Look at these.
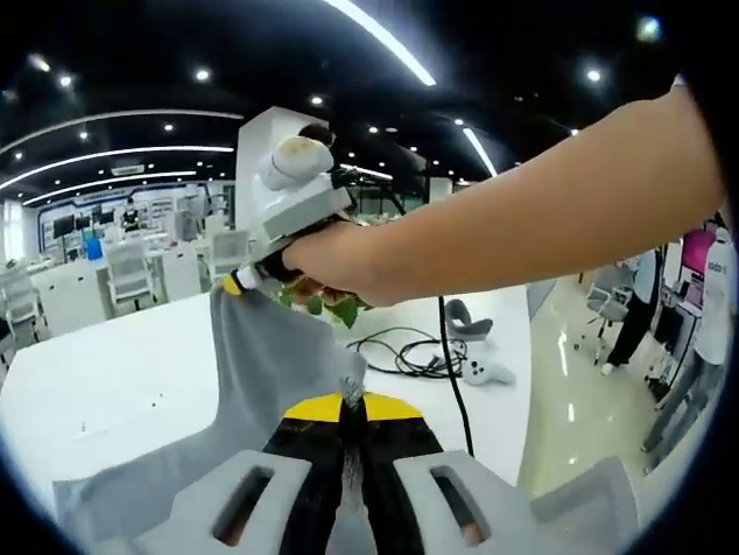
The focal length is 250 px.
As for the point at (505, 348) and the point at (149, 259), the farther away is the point at (149, 259).
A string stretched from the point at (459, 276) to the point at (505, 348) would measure 645 mm.
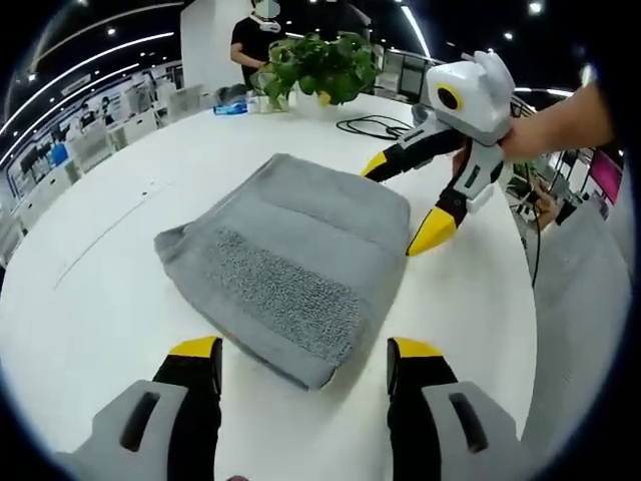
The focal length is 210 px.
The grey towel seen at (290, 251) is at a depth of 148 mm.
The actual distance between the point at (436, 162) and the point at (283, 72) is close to 451 mm.
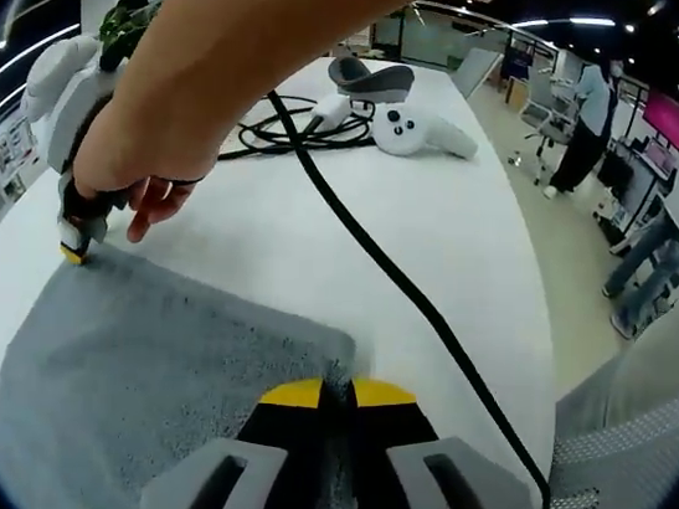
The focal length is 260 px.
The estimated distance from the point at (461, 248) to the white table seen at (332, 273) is 102 mm.
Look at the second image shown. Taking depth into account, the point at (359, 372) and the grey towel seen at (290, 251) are 98 mm apart.
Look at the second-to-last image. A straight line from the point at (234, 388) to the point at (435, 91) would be 289 mm long.
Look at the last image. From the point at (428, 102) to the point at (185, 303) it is 582 mm.
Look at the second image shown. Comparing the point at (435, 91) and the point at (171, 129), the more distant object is the point at (171, 129).
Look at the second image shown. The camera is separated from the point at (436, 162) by 391 mm.
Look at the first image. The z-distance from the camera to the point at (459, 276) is 134 mm.
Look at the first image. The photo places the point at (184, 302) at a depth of 802 mm.
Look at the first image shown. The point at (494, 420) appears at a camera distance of 372 mm.
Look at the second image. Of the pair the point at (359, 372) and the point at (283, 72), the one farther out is the point at (283, 72).
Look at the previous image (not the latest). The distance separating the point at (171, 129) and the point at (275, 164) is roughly 699 mm.
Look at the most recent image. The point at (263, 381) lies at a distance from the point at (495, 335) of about 140 mm.
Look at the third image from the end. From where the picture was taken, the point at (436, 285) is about 145 mm away.
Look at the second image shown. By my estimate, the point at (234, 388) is 111 mm from the camera.
